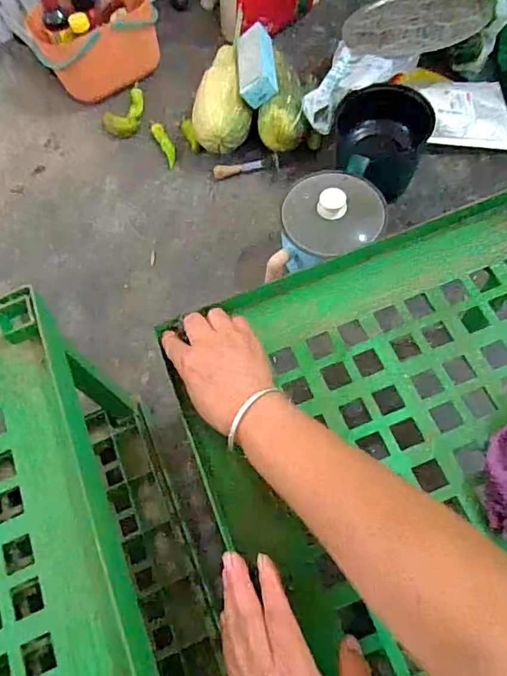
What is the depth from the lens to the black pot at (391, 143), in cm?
86.5
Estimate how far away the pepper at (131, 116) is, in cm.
108.6
